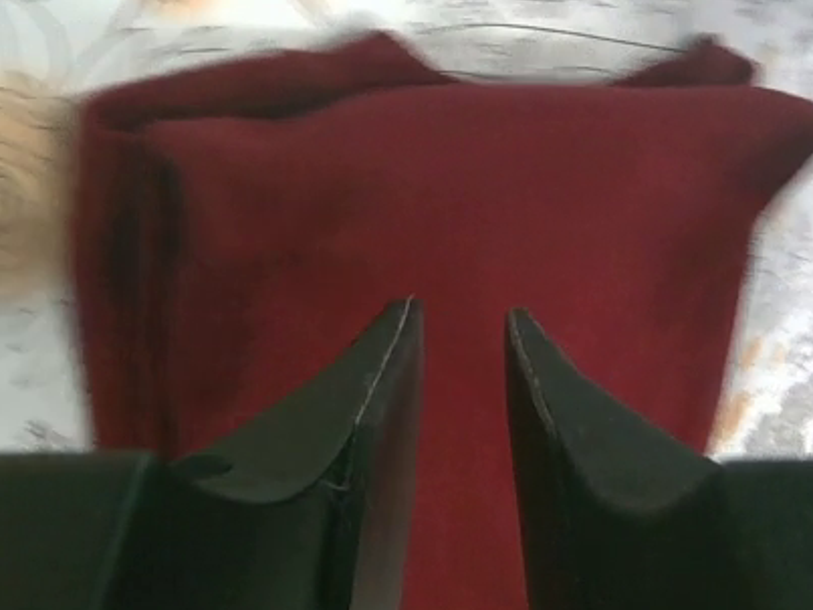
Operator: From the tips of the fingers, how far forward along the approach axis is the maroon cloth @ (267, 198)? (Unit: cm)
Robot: approx. 2.7 cm
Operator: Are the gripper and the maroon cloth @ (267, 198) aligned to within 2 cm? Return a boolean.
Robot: false
